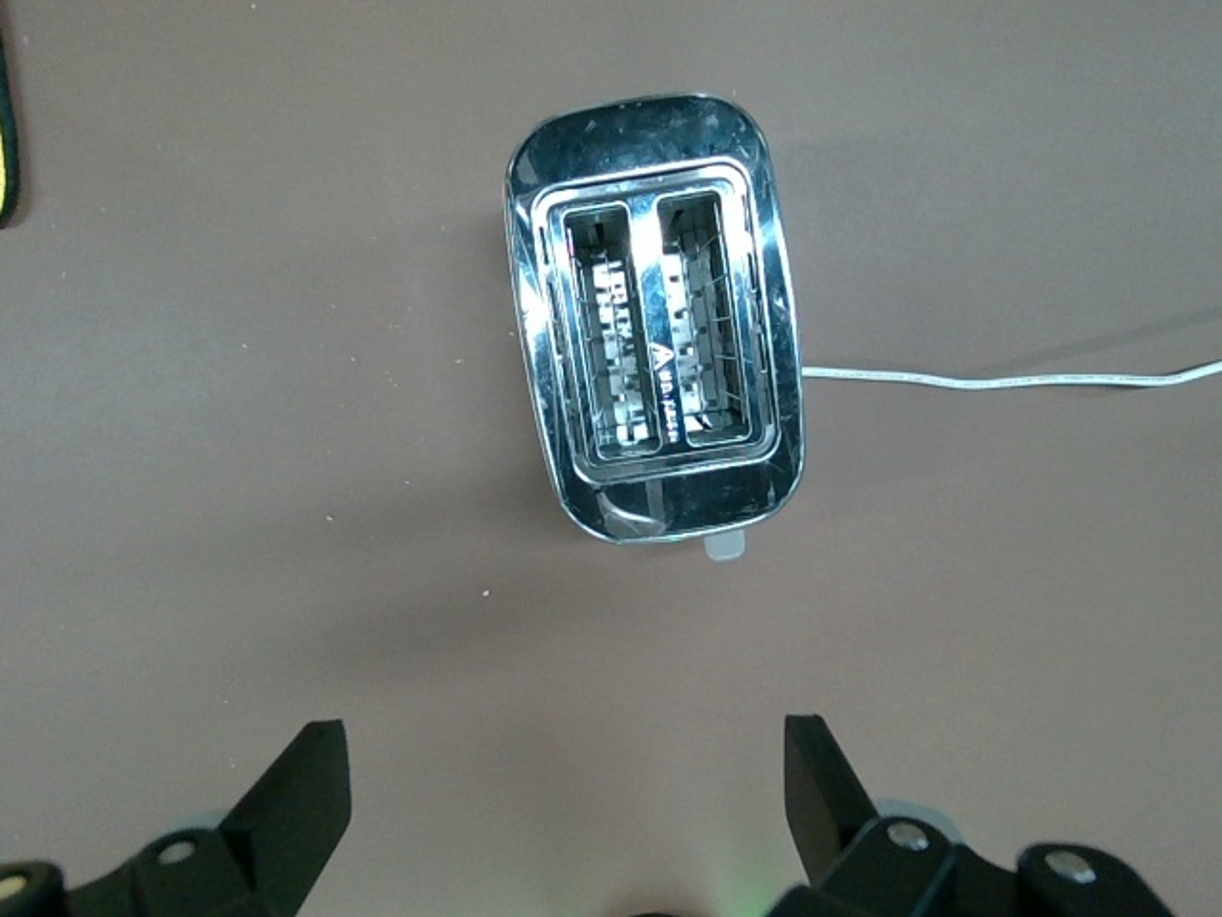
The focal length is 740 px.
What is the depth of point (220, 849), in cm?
10.7
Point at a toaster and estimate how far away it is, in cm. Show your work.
Location: (655, 316)
Edges: (625, 102), (687, 537)
Size in the image = √((687 − 625)² + (537 − 102)²) = 439 px
Actual size ≈ 24.4 cm
Depth = focal length × actual size / size in the image = 740 × 24.4 / 439 = 41.1 cm
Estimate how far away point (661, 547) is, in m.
0.618
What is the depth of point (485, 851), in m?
0.664
